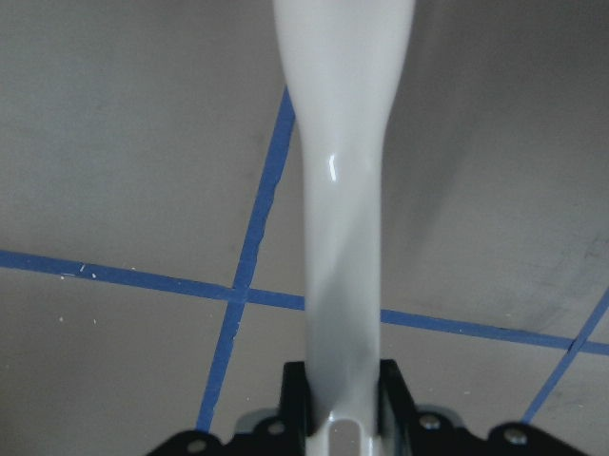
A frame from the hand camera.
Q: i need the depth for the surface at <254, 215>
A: Close to 9.2 in.
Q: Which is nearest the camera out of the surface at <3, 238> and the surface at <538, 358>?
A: Closer: the surface at <3, 238>
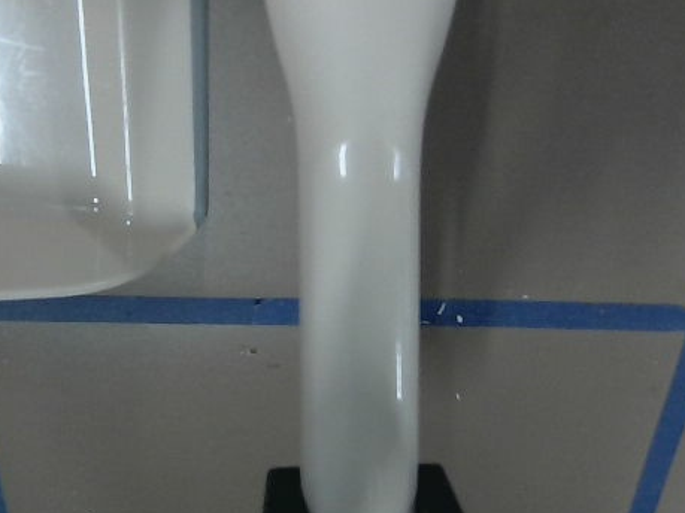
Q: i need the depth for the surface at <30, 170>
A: Close to 7.4 in.
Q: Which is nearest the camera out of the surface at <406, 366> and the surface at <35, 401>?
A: Closer: the surface at <406, 366>
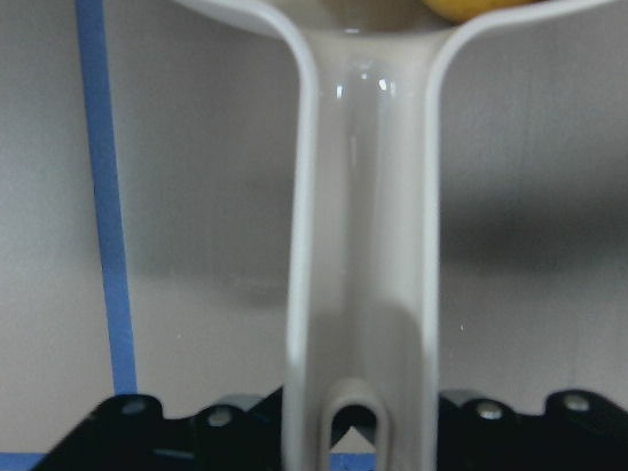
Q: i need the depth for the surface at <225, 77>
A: Close to 7.6 in.
